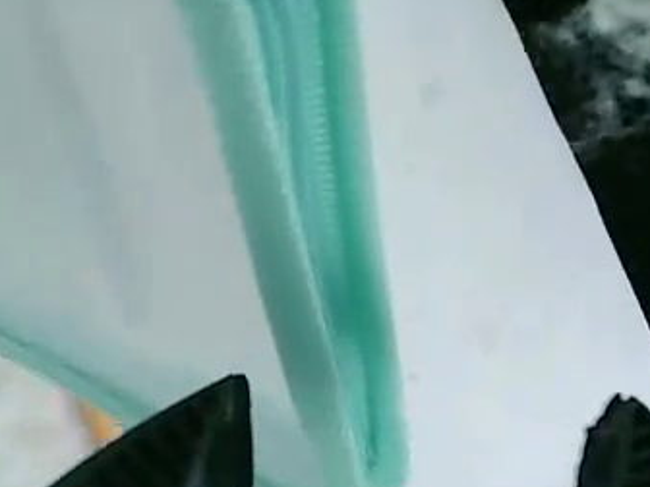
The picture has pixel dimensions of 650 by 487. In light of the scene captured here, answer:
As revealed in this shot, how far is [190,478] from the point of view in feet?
0.361

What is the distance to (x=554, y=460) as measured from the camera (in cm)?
45.7

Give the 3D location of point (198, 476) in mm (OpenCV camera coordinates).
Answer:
(-16, 30, 112)

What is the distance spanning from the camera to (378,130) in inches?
17.57

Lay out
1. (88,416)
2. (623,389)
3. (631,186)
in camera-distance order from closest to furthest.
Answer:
1. (88,416)
2. (623,389)
3. (631,186)

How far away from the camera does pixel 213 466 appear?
0.120 m

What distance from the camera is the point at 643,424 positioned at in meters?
0.116

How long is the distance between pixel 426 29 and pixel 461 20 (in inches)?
1.31

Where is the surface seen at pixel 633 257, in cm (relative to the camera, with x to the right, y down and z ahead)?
(26.5, 1.3, 76.1)

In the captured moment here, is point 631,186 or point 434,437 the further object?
point 631,186

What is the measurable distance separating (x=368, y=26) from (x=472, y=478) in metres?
0.237

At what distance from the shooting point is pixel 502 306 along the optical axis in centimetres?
46.7

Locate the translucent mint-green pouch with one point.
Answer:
(43, 134)

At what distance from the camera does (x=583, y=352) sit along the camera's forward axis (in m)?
0.497

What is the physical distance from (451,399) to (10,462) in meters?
0.215

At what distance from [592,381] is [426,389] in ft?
0.422

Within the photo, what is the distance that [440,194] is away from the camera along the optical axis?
461 mm

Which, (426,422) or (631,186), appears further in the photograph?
(631,186)
